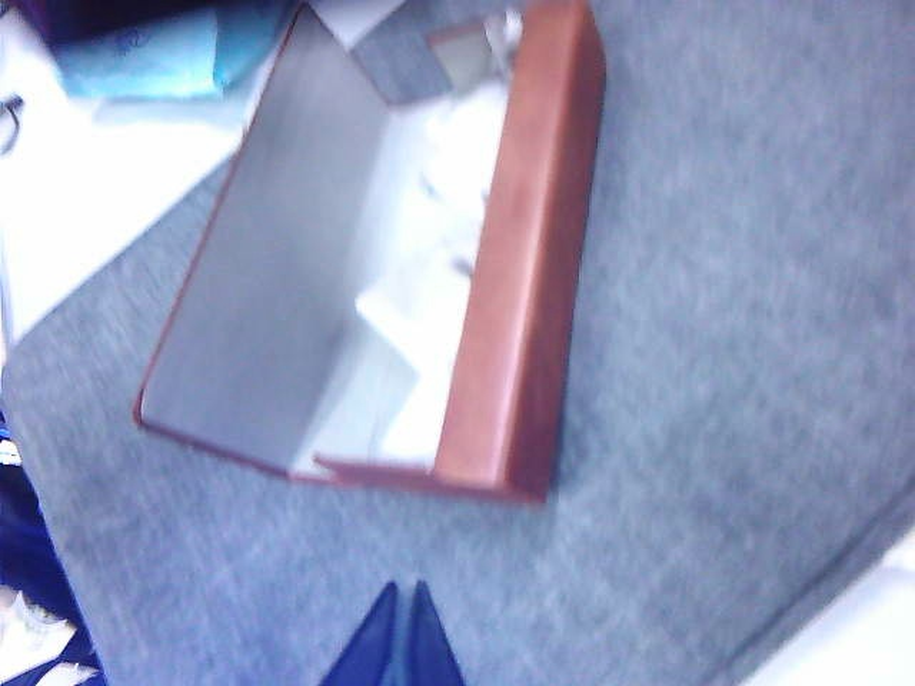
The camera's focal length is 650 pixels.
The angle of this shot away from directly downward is 29 degrees.
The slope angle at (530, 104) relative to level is 5 degrees.
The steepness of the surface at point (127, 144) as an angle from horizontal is 4 degrees.
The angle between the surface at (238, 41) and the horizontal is 82 degrees.
